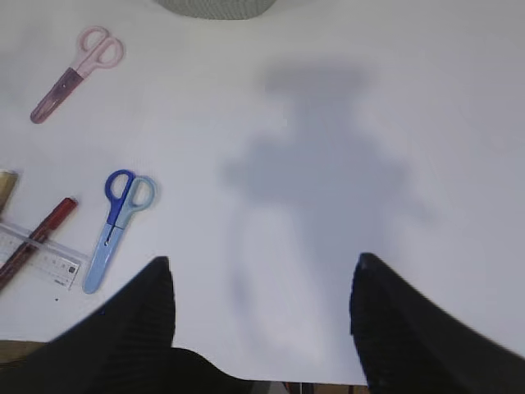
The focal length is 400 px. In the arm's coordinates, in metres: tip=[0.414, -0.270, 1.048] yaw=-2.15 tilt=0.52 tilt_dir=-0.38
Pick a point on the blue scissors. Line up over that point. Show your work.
Blue scissors: pixel (123, 209)
Going straight down, the gripper lands at: (287, 230)
Error right in the picture ≈ -0.159 m
Error up in the picture ≈ 0.022 m
Picture right, in the arm's axes = (cos(yaw), sin(yaw)) = (cos(-2.15), sin(-2.15)) = (-0.547, -0.837)
Picture up, in the arm's axes = (-sin(yaw), cos(yaw)) = (0.837, -0.547)
Move = error right · picture right + error up · picture up = -0.159 · (-0.547, -0.837) + 0.022 · (0.837, -0.547) = (0.105, 0.121) m
New position = tip + move = (0.414, -0.270) + (0.105, 0.121) = (0.519, -0.149) m
Distance to move = √(0.105² + 0.121²) = 0.160 m
Lined up before the move (within 0.02 m)? 0.160 ≥ 0.02, so no
